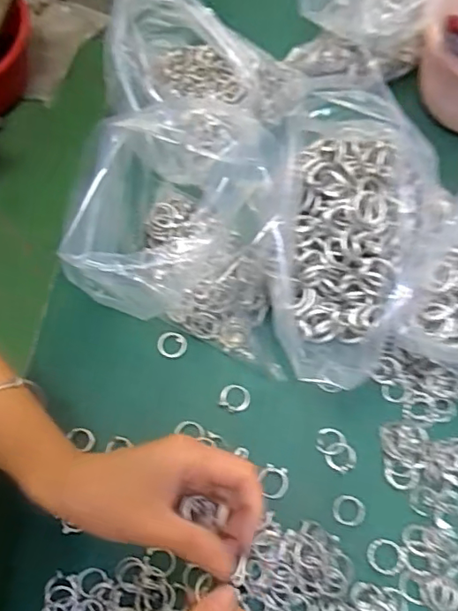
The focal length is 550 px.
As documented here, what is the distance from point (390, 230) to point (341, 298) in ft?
0.189

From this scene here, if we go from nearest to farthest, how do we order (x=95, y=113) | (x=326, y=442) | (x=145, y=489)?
(x=145, y=489), (x=326, y=442), (x=95, y=113)

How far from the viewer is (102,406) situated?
1.448ft

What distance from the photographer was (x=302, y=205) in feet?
1.401

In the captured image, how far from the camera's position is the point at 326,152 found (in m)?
0.441

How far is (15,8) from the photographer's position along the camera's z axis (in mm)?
1562

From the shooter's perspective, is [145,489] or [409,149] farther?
[409,149]

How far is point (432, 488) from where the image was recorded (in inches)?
16.35

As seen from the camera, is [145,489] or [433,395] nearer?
[145,489]

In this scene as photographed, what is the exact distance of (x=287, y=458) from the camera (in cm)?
42.5

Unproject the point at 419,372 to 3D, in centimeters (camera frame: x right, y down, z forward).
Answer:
(15.0, 5.5, 44.8)

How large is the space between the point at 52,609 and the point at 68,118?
55.38 inches

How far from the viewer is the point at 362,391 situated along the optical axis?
0.453m

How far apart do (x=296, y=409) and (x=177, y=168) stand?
0.756ft

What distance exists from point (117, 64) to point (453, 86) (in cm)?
29.3

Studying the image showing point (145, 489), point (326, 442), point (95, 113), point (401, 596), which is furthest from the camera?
point (95, 113)

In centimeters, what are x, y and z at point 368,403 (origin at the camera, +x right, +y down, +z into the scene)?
(11.2, 8.0, 44.9)

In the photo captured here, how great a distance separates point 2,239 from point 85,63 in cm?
60.7

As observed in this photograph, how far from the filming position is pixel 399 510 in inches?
16.10

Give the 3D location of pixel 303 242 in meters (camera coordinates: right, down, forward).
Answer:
(0.053, -0.045, 0.417)

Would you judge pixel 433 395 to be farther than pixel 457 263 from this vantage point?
Yes

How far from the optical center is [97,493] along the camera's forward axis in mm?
274

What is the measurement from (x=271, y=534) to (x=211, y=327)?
173 millimetres
